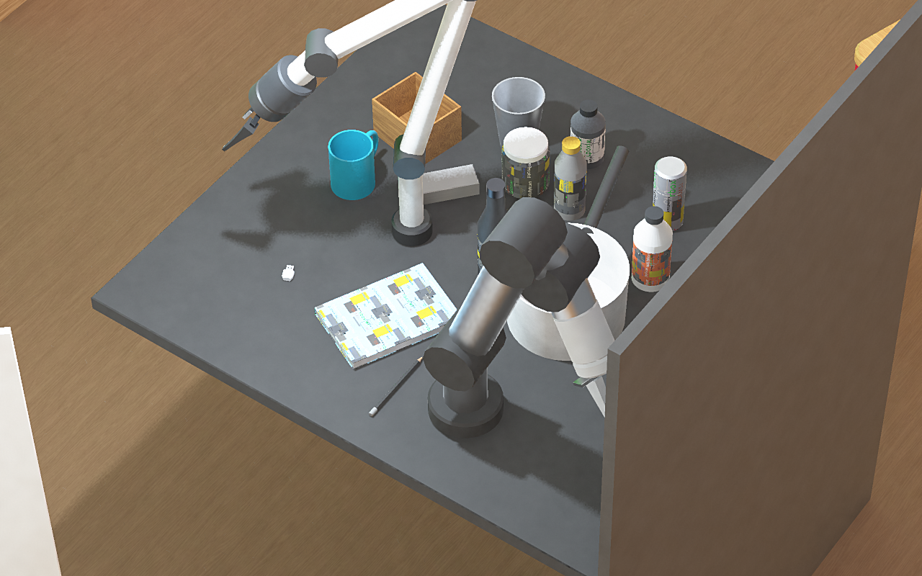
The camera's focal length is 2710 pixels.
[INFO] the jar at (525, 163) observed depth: 454 centimetres
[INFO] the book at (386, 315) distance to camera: 442 centimetres
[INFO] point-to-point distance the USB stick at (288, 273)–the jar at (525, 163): 44 centimetres
